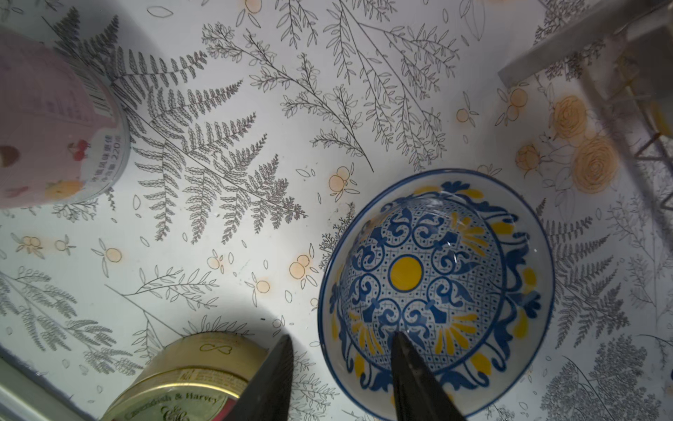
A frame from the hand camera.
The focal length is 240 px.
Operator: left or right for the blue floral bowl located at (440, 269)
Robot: Right.
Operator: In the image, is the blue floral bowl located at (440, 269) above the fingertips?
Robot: Yes.
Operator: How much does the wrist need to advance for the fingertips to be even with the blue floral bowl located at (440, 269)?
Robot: 65mm.
